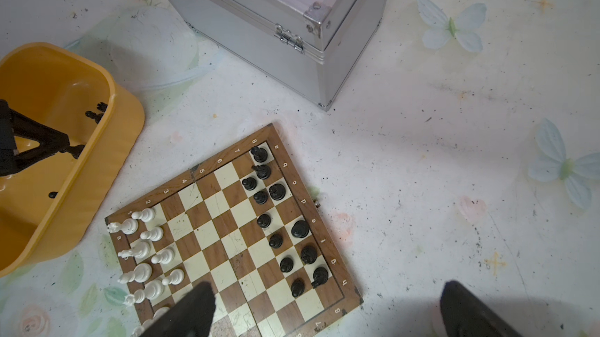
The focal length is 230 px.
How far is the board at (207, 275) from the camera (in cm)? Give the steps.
Real size ≈ 23.9 cm
Opposite edges: (137, 313), (319, 216)
Size in the image = sqrt((319 - 137)^2 + (313 - 216)^2) = 206 px
Distance = focal length * real size / size in the image = 230 * 23.9 / 206 = 26.7 cm
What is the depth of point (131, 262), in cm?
28.6
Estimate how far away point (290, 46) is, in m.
0.228
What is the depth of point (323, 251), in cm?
28.4
